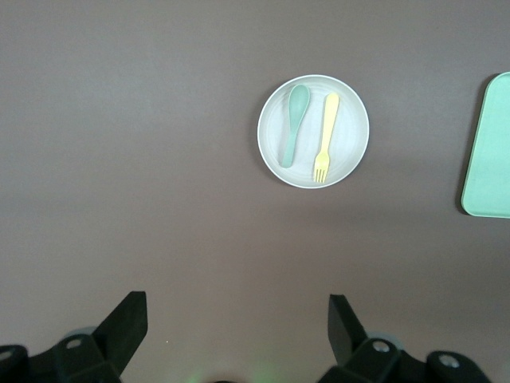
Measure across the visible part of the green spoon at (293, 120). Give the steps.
Real size: about 14.8 cm
Edges: (282, 167), (302, 86)
Apparent size = sqrt((302 - 282)^2 + (167 - 86)^2) = 83 px
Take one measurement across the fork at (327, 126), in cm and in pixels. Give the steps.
Real size: about 16.3 cm
Edges: (319, 182), (333, 92)
Apparent size = sqrt((333 - 319)^2 + (182 - 92)^2) = 91 px
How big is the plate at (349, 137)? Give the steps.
Real size: about 20.2 cm
Edges: (313, 75), (313, 187)
Apparent size = 187 - 75 = 112 px
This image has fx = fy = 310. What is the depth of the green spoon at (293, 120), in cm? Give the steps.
Depth = focal length * real size / apparent size = 310 * 14.8 / 83 = 55.3 cm
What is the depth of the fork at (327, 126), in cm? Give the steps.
Depth = focal length * real size / apparent size = 310 * 16.3 / 91 = 55.5 cm
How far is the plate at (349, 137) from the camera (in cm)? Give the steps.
Depth = focal length * real size / apparent size = 310 * 20.2 / 112 = 55.9 cm
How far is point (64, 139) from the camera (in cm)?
56.8
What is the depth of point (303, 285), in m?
0.637
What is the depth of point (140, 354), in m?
0.669
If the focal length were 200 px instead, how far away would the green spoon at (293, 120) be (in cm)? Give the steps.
Depth = focal length * real size / apparent size = 200 * 14.8 / 83 = 35.7 cm
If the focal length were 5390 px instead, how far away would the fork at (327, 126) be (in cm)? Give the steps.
Depth = focal length * real size / apparent size = 5390 * 16.3 / 91 = 965.5 cm
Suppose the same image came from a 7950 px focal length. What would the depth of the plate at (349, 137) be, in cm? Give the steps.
Depth = focal length * real size / apparent size = 7950 * 20.2 / 112 = 1433.8 cm
